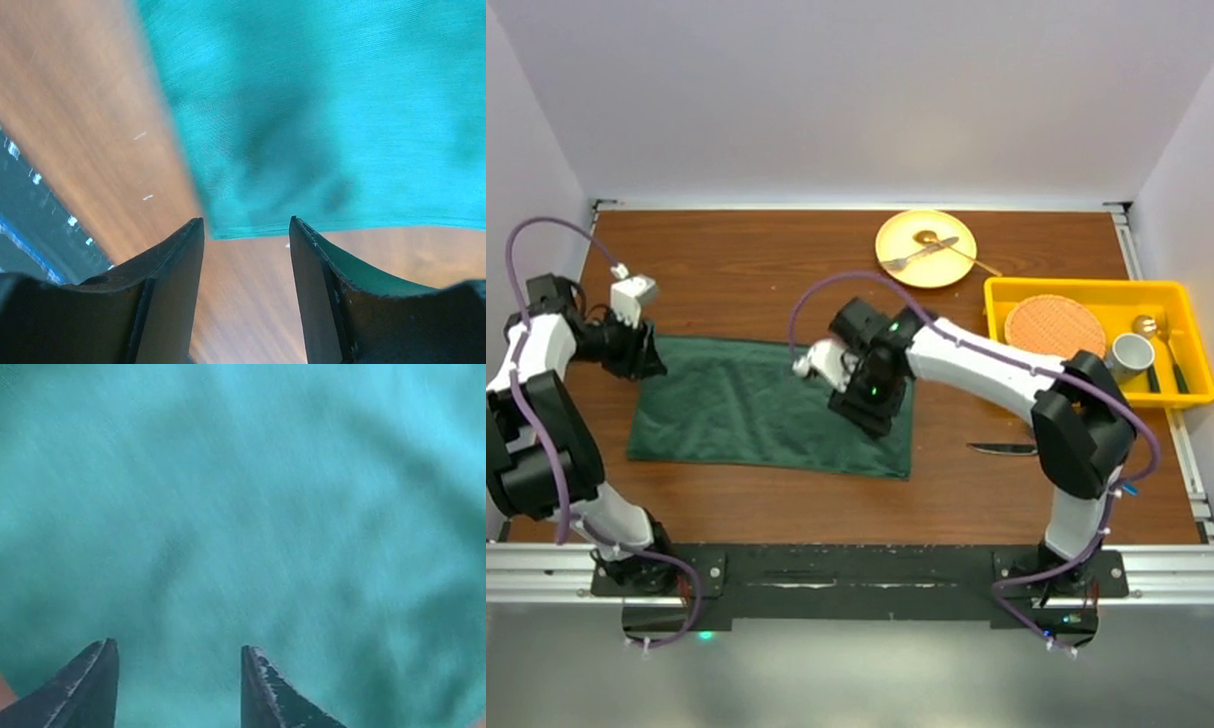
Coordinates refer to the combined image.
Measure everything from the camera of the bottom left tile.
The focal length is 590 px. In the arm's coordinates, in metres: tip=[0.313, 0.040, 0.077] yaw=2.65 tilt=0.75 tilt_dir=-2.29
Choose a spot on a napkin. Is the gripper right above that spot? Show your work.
Napkin: at (245, 452)
Spot straight below the gripper: (146, 607)
Error right in the picture ≈ 0.036 m
Error up in the picture ≈ 0.056 m
Picture right, in the arm's axes = (cos(yaw), sin(yaw)) = (cos(2.65), sin(2.65)) = (-0.882, 0.472)
Picture up, in the arm's axes = (-sin(yaw), cos(yaw)) = (-0.472, -0.882)
Move = error right × picture right + error up × picture up = 0.036 × (-0.882, 0.472) + 0.056 × (-0.472, -0.882) = (-0.058, -0.032) m
Target = tip + move = (0.313, 0.040) + (-0.058, -0.032) = (0.255, 0.008) m
Distance to move = √((-0.058)² + (-0.032)²) = 0.066 m
Lined up (within 0.02 m)? 0.066 ≥ 0.02, so no
